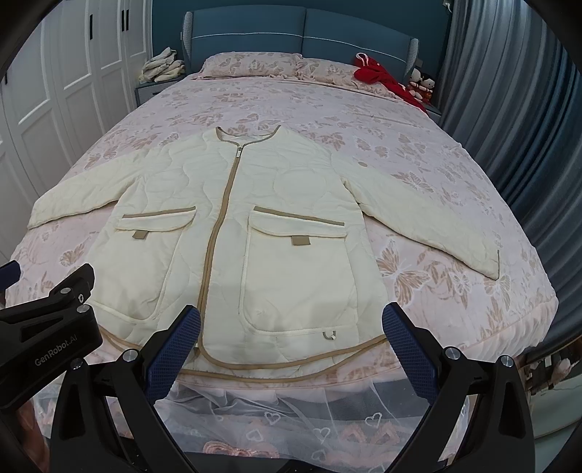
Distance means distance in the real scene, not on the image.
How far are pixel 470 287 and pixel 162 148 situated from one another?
2.703ft

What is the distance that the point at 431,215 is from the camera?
0.462 metres

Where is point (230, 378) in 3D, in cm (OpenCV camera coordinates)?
(-7.9, 17.4, 24.7)

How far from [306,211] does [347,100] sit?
3.304ft

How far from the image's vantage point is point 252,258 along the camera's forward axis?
32.7 centimetres

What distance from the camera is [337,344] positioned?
26.7 cm

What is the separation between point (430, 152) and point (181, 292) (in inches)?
38.43

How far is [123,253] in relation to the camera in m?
0.296

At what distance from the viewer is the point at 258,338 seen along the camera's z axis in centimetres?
26.1

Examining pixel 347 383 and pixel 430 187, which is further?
pixel 430 187

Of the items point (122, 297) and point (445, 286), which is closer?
point (122, 297)

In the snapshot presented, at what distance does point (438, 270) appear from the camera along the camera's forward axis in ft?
1.239

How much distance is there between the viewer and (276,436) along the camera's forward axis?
0.692 feet

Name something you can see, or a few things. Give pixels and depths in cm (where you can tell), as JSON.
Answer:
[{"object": "cream quilted jacket", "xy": [232, 233], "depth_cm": 35.6}, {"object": "blue headboard", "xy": [298, 32]}, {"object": "red garment", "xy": [382, 78], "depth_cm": 120.7}, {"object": "grey-blue curtain", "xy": [509, 108]}, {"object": "sheer heart-patterned bed skirt", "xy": [291, 418], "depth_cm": 22.8}]

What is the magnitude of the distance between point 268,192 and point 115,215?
0.326 meters

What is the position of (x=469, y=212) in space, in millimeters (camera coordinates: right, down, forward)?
(544, -97, 530)

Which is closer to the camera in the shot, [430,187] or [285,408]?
[285,408]

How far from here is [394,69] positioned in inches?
53.76
